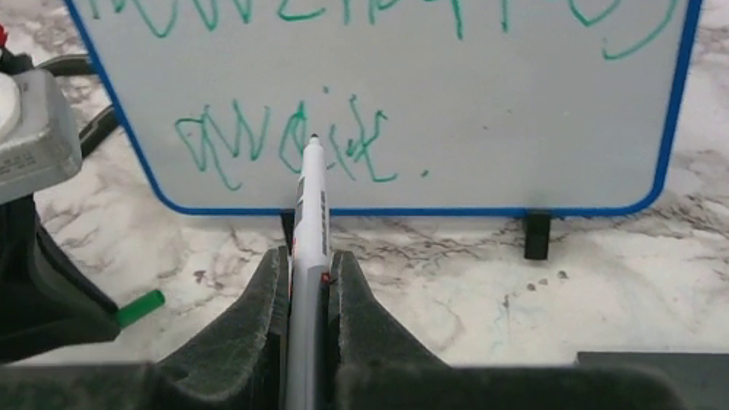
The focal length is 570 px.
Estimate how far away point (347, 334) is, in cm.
9.3
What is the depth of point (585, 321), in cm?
30.6
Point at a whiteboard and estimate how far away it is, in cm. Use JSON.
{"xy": [465, 9], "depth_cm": 25.6}
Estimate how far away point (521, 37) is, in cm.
25.8
